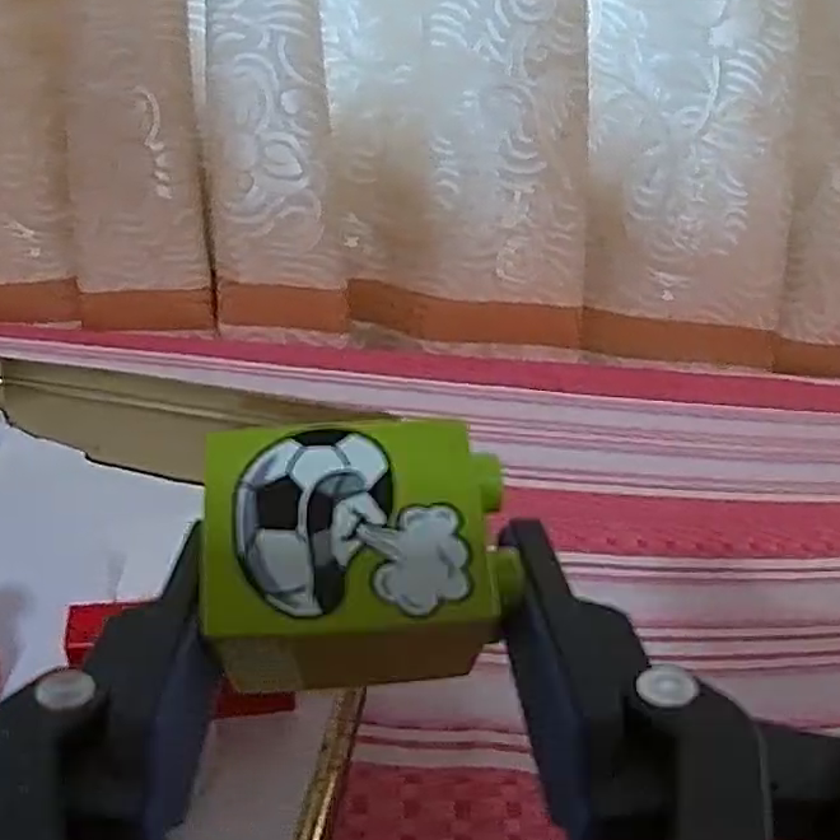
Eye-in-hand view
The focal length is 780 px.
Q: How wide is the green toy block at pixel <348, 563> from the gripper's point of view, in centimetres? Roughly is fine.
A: 4 cm
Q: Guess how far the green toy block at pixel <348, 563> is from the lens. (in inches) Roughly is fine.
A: 4 in
